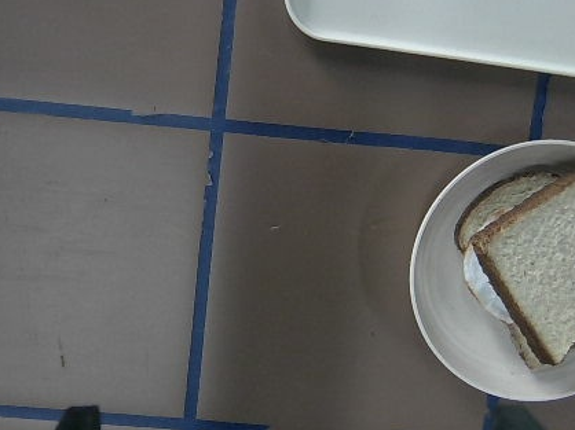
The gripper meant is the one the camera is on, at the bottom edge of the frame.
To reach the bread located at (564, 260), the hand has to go right.
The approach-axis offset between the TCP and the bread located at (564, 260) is 298 mm.
